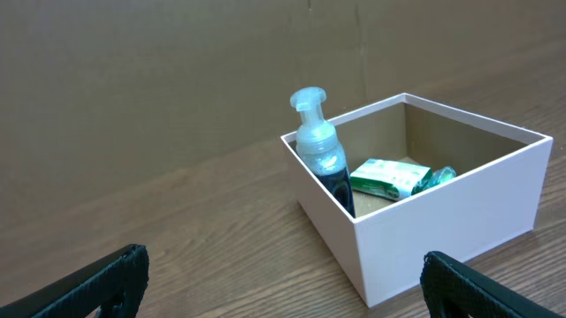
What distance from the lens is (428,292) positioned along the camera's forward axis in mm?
92

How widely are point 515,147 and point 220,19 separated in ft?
1.556

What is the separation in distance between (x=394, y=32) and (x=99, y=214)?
693 mm

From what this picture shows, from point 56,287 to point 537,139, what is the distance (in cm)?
32.3

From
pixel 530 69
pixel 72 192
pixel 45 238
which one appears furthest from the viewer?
pixel 530 69

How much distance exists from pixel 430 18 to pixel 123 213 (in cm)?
73.6

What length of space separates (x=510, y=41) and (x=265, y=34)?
24.85 inches

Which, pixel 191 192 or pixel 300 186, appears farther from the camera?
pixel 191 192

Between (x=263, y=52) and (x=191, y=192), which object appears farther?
(x=263, y=52)

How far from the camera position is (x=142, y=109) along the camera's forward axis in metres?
0.536

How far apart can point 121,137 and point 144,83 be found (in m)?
0.116

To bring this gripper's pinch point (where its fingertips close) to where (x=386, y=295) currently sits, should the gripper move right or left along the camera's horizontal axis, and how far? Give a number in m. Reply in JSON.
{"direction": "right", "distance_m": 0.089}

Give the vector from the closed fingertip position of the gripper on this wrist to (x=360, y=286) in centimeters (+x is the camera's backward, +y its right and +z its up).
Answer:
(-15.1, 6.6, -7.5)

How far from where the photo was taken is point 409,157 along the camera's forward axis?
1.412 ft

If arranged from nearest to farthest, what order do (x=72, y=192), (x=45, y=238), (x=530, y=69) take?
(x=45, y=238) → (x=72, y=192) → (x=530, y=69)

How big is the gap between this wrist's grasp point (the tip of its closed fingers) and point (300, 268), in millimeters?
228

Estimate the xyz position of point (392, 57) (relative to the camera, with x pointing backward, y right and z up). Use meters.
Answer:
(-0.640, 0.241, 0.229)

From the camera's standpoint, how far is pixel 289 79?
593 millimetres

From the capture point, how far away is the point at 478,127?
29.8 centimetres

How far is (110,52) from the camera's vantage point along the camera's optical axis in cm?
48.3

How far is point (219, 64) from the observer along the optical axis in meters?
0.541

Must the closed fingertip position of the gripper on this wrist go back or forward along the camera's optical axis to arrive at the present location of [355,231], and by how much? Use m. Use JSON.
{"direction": "forward", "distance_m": 0.108}

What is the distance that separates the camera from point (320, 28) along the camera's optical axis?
567mm

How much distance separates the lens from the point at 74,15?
44.8 centimetres

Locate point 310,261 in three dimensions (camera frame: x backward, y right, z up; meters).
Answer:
(-0.313, 0.029, -0.110)

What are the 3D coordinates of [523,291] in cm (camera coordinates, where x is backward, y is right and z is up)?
(-23.2, 19.5, -10.7)

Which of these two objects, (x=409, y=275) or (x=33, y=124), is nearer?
(x=409, y=275)
